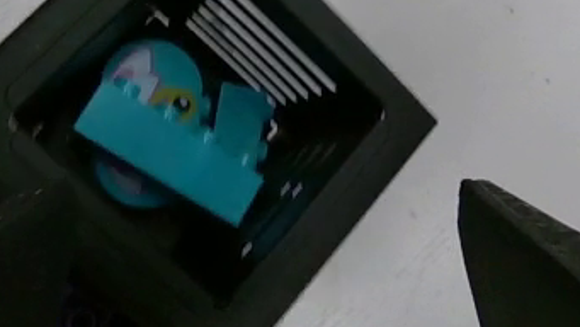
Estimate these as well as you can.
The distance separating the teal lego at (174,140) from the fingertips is 8 cm.
